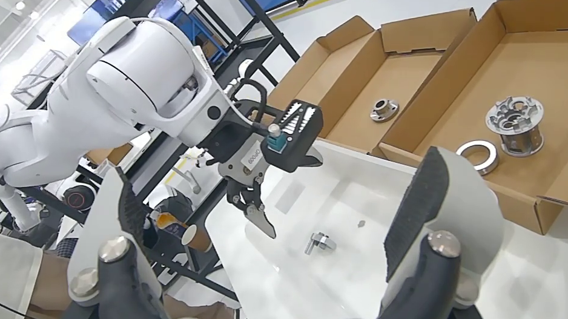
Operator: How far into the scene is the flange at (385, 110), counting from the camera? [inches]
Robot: 21.7
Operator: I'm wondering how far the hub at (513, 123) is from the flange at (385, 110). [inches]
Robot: 9.3
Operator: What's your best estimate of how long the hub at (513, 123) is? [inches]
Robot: 2.9
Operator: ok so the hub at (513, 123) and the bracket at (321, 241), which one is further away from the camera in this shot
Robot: bracket
